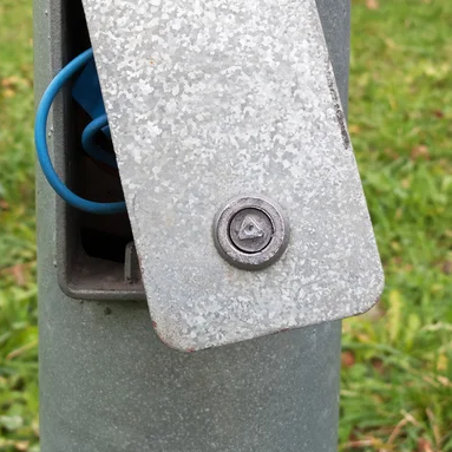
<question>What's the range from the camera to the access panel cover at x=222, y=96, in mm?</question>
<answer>Roughly 587 mm.</answer>
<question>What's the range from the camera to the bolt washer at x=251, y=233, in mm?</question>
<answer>Roughly 572 mm.</answer>
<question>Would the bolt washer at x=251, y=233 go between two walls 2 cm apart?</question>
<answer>no</answer>
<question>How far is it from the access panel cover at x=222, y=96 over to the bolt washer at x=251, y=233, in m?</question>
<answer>0.061 m or so.</answer>
